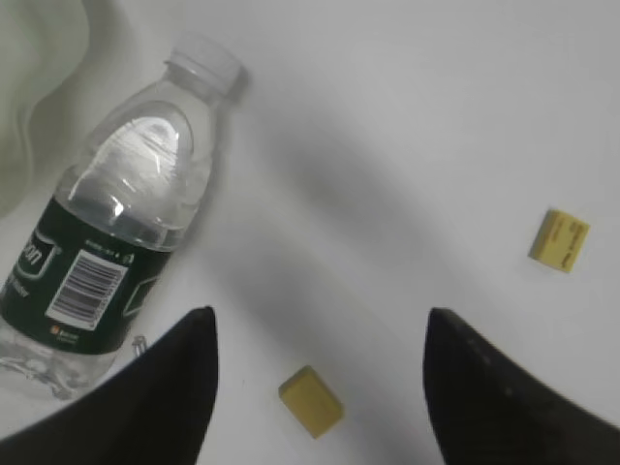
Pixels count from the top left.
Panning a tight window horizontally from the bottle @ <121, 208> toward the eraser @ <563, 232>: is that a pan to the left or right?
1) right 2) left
1
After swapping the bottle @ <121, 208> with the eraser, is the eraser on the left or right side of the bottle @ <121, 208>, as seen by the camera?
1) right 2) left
2
